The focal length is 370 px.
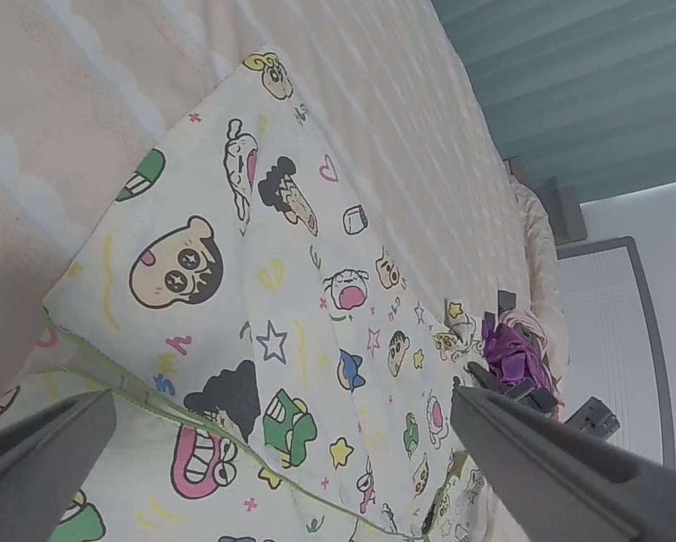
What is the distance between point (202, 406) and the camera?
0.565 feet

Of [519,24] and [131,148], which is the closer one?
[131,148]

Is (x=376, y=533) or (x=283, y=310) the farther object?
(x=376, y=533)

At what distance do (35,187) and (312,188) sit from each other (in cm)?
19.2

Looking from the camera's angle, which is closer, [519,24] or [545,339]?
[545,339]

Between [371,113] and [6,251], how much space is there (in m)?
0.38

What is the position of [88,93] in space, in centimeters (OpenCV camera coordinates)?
(-12.0, -8.5, 14.1)

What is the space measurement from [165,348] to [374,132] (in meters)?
0.33

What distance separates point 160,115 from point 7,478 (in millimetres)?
185

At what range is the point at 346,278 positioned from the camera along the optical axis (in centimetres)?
29.9

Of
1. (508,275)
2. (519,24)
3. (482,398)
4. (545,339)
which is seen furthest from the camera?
(519,24)

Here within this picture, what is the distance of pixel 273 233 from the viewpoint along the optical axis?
0.23 m

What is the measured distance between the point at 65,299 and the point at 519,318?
803 millimetres

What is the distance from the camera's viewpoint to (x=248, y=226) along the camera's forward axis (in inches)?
8.51

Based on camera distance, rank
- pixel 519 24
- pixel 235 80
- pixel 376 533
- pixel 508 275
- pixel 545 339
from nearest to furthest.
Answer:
pixel 235 80 → pixel 376 533 → pixel 545 339 → pixel 508 275 → pixel 519 24

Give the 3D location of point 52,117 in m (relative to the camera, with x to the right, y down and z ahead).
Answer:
(-0.127, -0.066, 0.127)

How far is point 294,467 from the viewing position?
0.22 metres

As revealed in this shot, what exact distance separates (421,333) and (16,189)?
1.263 feet

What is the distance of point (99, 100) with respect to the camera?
147 millimetres

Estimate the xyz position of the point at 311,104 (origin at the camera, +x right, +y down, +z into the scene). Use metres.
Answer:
(-0.021, -0.144, 0.303)

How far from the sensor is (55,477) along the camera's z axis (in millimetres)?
62

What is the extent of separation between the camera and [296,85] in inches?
11.40

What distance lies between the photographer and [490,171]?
101.4 cm
